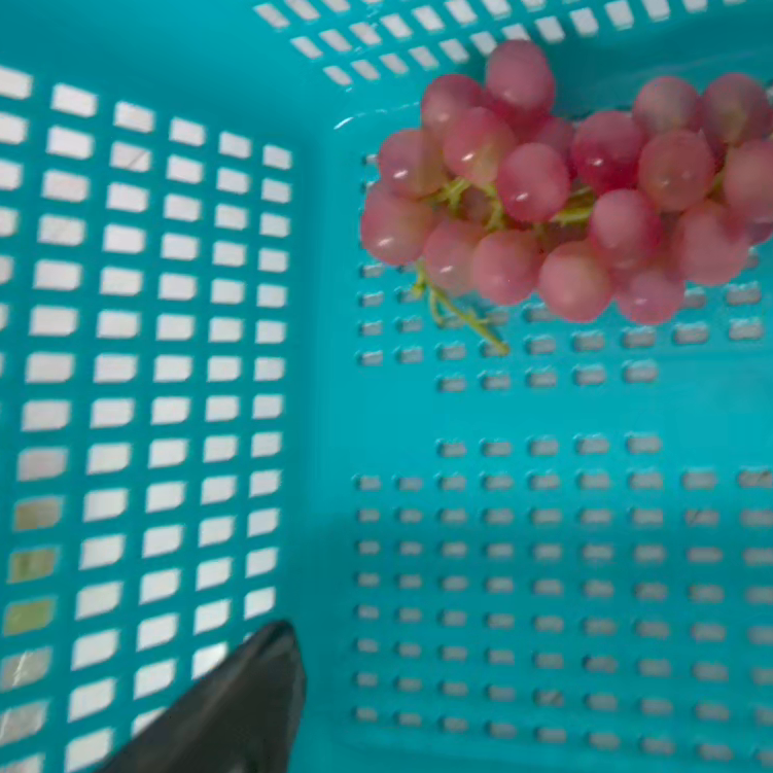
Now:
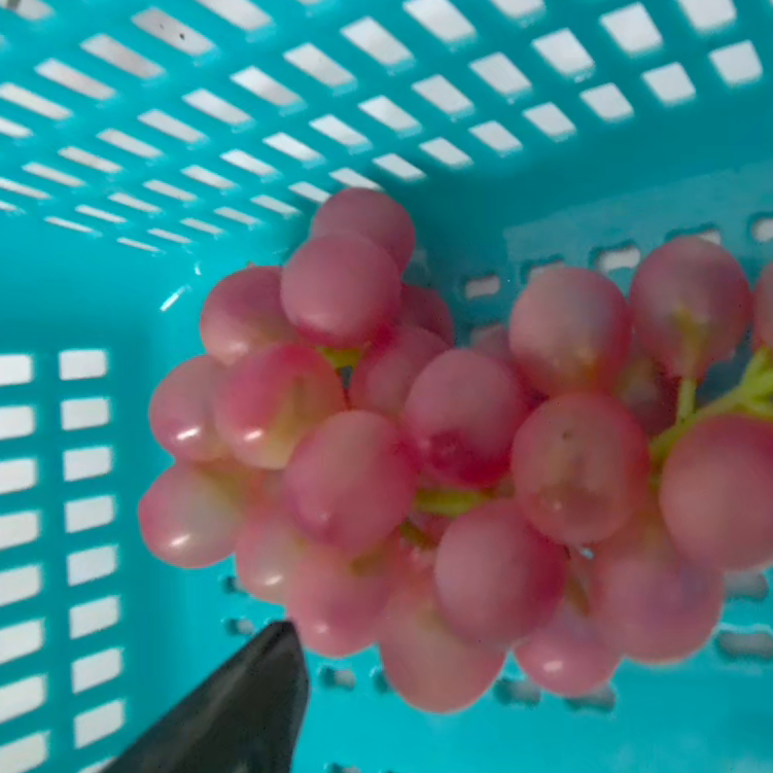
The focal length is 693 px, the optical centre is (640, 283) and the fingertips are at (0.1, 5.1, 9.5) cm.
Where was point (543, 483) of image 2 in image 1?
[659, 171]
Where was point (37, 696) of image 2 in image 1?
[234, 371]
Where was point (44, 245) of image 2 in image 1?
[277, 64]
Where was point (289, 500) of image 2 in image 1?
[485, 200]
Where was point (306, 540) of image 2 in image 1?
[495, 225]
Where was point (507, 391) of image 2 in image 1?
[634, 131]
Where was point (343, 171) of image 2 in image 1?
[513, 26]
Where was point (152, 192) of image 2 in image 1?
[369, 30]
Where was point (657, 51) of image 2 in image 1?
out of view
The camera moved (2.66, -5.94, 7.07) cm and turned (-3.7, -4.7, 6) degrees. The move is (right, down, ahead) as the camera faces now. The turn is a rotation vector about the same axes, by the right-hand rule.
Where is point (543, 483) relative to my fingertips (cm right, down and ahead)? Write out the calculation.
Same point in image 1: (659, 171)
Lens distortion: small
Corrected for the turn = (659, 171) rotated by (3.7, 4.7, -6) degrees = (702, 119)
Shift in y = 119 - 483 = -364 px
Pixels from centre = 119 - 283 = -164 px
Depth = (focal length × move down - pixels from centre × move ahead) / shift = (693 × (-5.94) - (-164) × 7.07) / (-364) = (-4116.42 - (-1159.48)) / (-364) = -2956.94 / (-364) = 8.1 cm
Right of the camera ≈ -1.1 cm
Down from the camera ≈ 2.2 cm
Offset = (right, down, depth) - fingertips = (-1.1, 2.2, 8.1) - (0.1, 5.1, 9.5) = (-1.2, -2.9, -1.4) cm
Between the fingers? no
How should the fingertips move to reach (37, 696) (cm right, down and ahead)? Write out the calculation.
Same point in image 1: (234, 371)
Lens distortion: small
Corrected for the turn = (234, 371) rotated by (3.7, 4.7, -6) degrees = (318, 360)
Shift in y = 360 - 696 = -336 px
Pixels from centre = 360 - 283 = 77 px
Depth = (focal length × move down - pixels from centre × move ahead) / shift = (693 × (-5.94) - 77 × 7.07) / (-336) = (-4116.42 - 544.39) / (-336) = -4660.81 / (-336) = 13.9 cm
Right of the camera ≈ -12.1 cm
Down from the camera ≈ 7.8 cm
Offset = (right, down, depth) - fingertips = (-12.1, 7.8, 13.9) - (0.1, 5.1, 9.5) = (-12.2, 2.7, 4.4) cm
Between the fingers? no
